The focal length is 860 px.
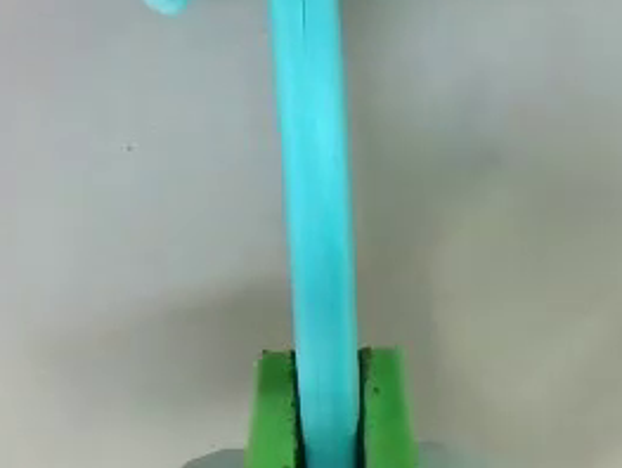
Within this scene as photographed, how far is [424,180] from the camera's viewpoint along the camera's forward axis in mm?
194

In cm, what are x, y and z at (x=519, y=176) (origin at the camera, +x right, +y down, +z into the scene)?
(4.8, -1.3, 19.2)

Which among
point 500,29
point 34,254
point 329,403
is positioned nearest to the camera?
point 329,403

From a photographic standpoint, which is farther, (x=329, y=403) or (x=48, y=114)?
(x=48, y=114)

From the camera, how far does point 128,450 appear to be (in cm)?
22.1

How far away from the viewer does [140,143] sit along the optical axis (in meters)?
0.20

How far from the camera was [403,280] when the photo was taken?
0.20 m

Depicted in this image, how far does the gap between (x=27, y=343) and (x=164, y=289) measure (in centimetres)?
4.2

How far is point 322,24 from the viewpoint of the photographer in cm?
12.9

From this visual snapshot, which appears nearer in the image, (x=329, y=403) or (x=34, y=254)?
(x=329, y=403)

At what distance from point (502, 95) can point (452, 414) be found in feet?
0.27

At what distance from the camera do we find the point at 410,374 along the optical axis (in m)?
0.21

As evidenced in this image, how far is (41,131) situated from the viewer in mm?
197

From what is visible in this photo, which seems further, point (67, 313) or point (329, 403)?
point (67, 313)

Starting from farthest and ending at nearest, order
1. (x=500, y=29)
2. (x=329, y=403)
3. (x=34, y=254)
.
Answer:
(x=34, y=254) > (x=500, y=29) > (x=329, y=403)

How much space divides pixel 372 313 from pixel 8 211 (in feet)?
0.31

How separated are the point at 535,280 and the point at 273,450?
3.87 inches

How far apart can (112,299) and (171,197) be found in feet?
0.10

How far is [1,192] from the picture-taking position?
0.20 m

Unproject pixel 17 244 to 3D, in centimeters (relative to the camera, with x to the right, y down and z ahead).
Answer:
(-7.4, 0.4, 20.6)

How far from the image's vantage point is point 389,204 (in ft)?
0.64

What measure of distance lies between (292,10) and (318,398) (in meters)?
0.06

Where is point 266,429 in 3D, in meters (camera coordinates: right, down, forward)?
(-0.007, 0.030, 0.127)
